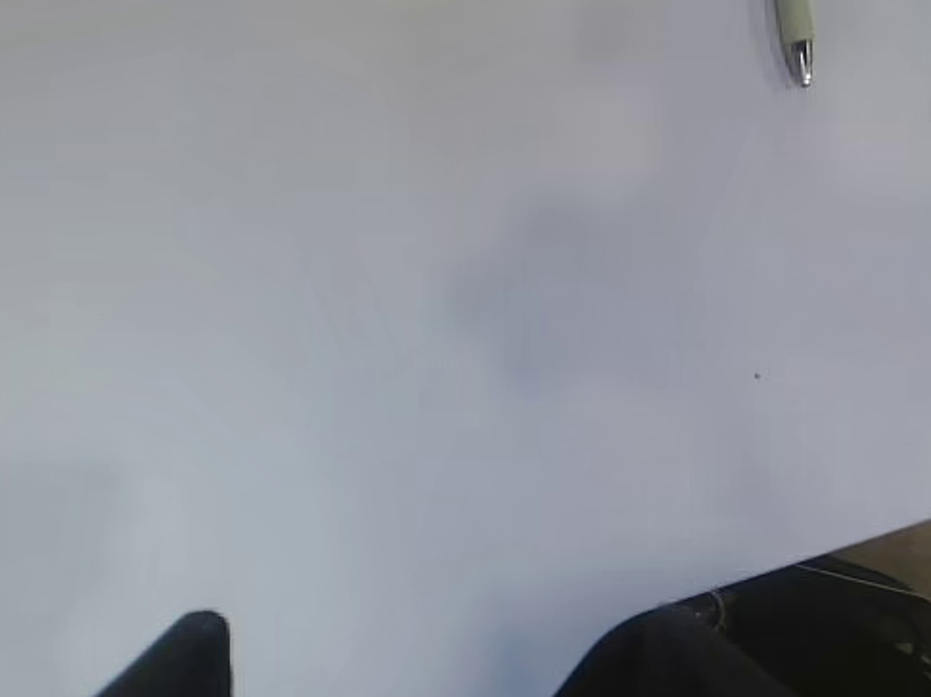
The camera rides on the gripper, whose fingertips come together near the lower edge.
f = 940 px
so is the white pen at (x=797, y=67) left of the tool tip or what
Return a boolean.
False

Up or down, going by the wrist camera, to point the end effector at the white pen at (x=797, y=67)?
up

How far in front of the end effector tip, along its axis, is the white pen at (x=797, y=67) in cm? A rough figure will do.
29

